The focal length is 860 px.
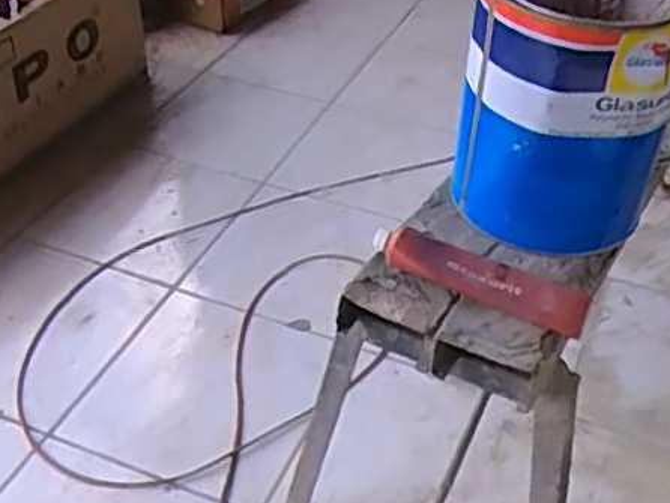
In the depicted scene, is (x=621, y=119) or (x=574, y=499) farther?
(x=574, y=499)

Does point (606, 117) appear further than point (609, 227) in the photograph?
No

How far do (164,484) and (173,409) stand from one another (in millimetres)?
127

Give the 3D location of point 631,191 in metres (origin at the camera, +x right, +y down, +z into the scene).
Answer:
(0.243, -0.049, 0.696)

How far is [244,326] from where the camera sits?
132.3 cm

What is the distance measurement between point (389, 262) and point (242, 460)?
1.766ft

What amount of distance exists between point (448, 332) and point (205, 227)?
958mm

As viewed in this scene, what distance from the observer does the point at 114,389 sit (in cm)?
125.2

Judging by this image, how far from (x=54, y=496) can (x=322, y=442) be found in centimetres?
42.6

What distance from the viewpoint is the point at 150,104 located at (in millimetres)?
1960

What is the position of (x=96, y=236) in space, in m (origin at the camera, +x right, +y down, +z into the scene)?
(-0.429, -0.028, 1.556)

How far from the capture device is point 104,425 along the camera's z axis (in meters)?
1.192

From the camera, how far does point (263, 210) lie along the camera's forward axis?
157.7cm

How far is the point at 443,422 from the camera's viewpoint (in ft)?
3.765

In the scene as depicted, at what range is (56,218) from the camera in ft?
5.422

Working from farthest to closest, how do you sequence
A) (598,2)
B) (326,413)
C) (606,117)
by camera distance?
1. (326,413)
2. (598,2)
3. (606,117)

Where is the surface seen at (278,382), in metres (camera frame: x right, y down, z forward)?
(-0.079, 0.183, 1.210)

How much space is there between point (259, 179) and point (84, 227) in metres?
0.336

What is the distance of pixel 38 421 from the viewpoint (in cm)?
121.6

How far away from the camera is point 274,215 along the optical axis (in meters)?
1.566

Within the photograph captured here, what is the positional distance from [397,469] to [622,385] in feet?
1.177

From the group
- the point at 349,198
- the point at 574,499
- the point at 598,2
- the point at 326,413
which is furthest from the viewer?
the point at 349,198

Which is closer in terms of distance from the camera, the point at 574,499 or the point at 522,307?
the point at 522,307
